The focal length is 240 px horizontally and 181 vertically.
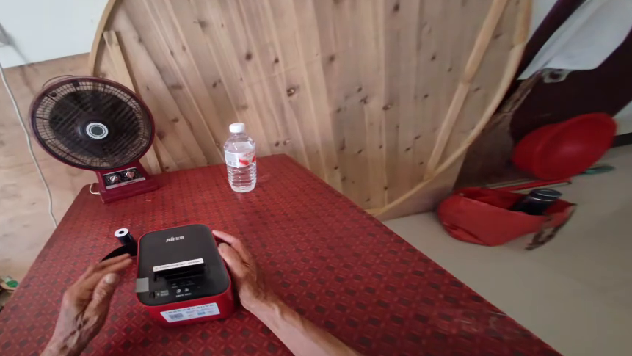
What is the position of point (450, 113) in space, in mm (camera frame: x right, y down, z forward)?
(519, -369, 1575)

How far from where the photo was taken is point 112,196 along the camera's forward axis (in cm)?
53.6

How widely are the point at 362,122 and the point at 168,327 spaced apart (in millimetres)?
1236

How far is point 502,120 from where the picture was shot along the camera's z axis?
238.7cm

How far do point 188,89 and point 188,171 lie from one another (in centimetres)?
35.8

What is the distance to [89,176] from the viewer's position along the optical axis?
2.315 feet

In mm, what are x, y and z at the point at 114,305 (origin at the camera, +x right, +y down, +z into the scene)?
(-294, 279, 270)

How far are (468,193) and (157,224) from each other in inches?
75.51

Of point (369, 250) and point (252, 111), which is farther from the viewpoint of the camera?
point (252, 111)

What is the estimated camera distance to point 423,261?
20.42 inches

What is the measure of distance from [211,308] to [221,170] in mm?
579

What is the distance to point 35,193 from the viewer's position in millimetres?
598

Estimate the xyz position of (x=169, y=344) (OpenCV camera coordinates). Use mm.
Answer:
(-172, 302, 251)

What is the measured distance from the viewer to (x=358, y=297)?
0.41 m

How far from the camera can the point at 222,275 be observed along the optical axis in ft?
0.91

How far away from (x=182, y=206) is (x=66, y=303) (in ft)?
1.39

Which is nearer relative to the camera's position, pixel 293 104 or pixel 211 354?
pixel 211 354

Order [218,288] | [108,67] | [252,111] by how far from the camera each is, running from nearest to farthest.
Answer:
[218,288] < [108,67] < [252,111]

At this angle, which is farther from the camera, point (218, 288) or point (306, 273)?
point (306, 273)

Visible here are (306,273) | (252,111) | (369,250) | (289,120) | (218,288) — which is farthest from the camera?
(289,120)

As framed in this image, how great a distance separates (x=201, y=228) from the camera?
347 mm

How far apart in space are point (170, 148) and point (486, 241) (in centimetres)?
214.6

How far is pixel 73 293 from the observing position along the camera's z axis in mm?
136
